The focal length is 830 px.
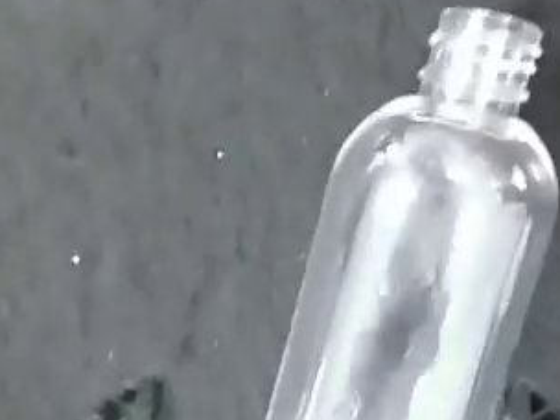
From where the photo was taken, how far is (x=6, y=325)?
197mm

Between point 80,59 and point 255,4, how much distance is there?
0.134 feet

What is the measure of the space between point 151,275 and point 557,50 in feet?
0.319

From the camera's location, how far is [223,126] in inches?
7.23

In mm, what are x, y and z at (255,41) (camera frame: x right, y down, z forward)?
(-5, -35, 181)

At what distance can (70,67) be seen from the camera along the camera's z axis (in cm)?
18.9

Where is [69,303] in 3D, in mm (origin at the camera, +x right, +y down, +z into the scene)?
(-49, 22, 193)

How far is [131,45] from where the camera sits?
7.33 inches

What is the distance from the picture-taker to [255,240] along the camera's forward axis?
7.22 inches

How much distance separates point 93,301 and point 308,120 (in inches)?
2.55

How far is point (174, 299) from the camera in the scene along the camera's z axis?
18.7cm

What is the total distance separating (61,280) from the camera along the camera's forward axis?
0.633 feet

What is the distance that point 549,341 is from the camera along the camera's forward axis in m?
0.170

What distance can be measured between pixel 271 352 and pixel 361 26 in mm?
72

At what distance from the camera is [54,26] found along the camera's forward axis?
18.9 cm

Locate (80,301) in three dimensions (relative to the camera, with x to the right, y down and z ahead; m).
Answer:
(-0.047, 0.021, 0.192)

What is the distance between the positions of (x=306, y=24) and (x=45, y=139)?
6.4 centimetres

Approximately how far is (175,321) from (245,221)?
0.028m
